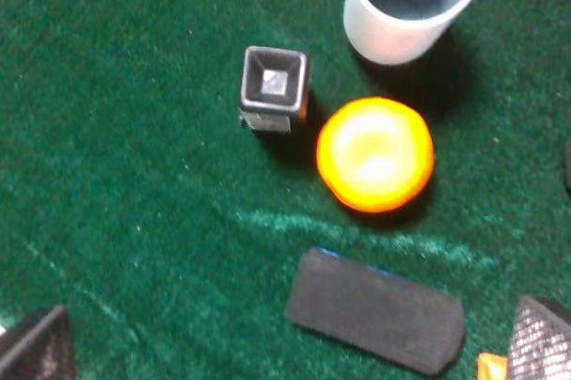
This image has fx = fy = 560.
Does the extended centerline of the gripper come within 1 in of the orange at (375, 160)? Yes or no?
no

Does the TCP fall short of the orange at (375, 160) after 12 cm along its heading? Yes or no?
yes

